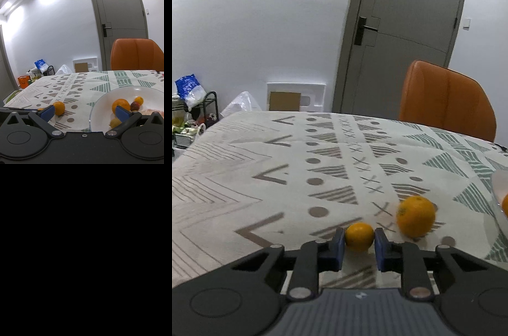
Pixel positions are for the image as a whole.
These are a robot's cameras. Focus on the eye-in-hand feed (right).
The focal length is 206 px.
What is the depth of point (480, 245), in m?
0.190
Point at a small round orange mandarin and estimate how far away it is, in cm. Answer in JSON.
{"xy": [360, 236], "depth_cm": 13.8}
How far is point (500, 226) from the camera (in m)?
0.196
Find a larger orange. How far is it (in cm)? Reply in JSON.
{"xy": [416, 219], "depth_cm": 17.4}
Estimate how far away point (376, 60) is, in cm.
135.6
